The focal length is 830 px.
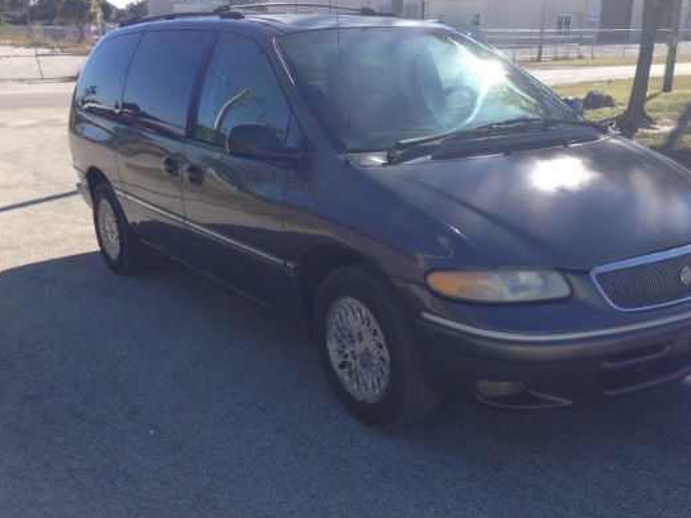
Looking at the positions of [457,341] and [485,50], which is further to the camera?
[485,50]

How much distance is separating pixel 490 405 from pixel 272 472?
1007 millimetres

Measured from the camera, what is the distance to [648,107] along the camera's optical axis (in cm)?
1686

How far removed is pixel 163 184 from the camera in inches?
214

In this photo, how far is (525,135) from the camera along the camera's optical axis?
4.42 metres

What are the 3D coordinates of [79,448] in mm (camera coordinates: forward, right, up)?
(3939, -1255, -896)

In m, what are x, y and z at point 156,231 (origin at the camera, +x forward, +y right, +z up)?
(5.79, -1.31, 0.19)

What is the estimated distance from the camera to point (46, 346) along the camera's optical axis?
206 inches

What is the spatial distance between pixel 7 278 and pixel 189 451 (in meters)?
3.50

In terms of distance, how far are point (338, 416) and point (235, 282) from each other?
1.20 m

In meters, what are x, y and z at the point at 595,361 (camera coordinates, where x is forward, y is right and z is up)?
(3.33, 0.99, -0.41)

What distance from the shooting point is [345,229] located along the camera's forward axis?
384 cm

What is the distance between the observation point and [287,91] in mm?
4380

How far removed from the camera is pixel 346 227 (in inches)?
151

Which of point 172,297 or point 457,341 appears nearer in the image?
point 457,341

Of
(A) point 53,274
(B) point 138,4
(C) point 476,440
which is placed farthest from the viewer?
(B) point 138,4

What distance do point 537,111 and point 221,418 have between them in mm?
2503

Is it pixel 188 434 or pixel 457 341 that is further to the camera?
pixel 188 434

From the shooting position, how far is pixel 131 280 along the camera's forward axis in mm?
6583

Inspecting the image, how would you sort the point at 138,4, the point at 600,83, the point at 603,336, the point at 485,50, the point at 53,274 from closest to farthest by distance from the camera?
1. the point at 603,336
2. the point at 485,50
3. the point at 53,274
4. the point at 600,83
5. the point at 138,4

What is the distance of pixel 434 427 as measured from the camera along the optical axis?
13.3 ft

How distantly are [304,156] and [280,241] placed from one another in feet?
1.58

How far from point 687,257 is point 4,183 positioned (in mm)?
9124
